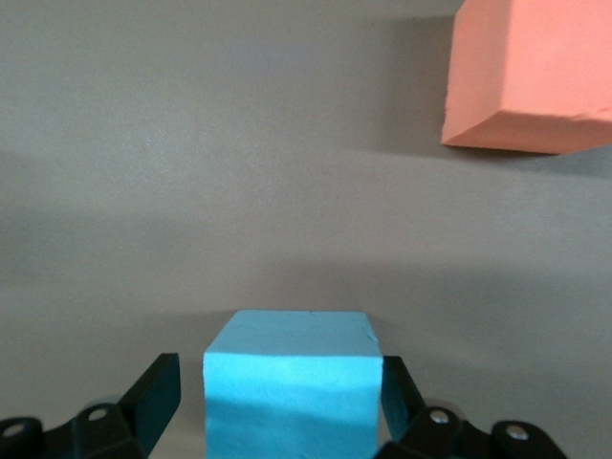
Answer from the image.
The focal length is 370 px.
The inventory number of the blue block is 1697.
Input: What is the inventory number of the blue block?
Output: Inventory number 1697.
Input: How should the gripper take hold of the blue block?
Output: Gently, by two opposite sides.
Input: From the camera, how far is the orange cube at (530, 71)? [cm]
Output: 12.0 cm.
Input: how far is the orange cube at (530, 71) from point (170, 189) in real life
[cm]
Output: 15.8 cm.
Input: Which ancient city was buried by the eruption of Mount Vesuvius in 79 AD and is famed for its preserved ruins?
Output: The ancient city was Pompeii.
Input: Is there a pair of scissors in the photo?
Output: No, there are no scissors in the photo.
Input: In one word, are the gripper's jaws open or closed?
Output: Open
